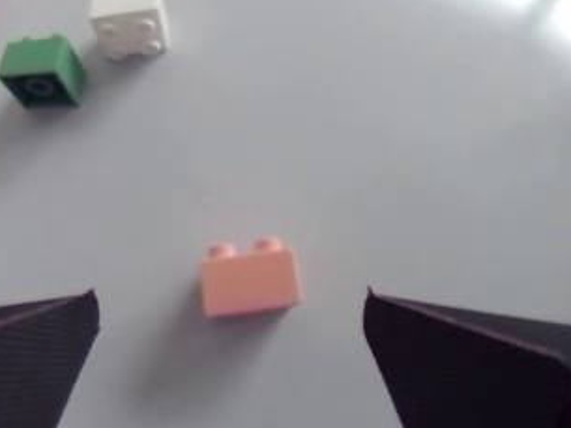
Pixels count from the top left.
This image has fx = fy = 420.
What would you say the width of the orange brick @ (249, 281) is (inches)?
0.8 in
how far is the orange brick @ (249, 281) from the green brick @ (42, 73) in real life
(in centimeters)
12.0 cm
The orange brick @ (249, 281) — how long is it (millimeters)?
31 mm
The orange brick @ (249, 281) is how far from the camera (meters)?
0.134 m
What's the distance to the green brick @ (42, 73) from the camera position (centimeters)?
16.3 cm
